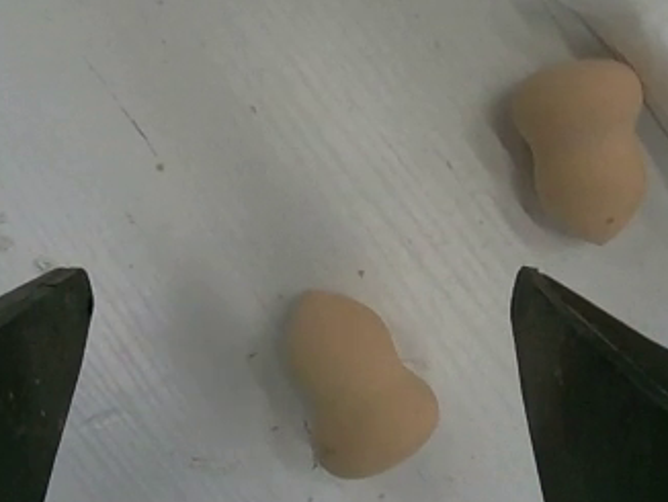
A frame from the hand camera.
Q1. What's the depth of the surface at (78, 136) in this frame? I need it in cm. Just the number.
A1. 25.2

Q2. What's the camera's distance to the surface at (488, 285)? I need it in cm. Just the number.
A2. 26.4

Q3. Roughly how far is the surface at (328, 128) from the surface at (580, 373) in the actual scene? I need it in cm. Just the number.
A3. 15.9

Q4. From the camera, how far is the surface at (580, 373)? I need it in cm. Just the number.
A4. 11.3

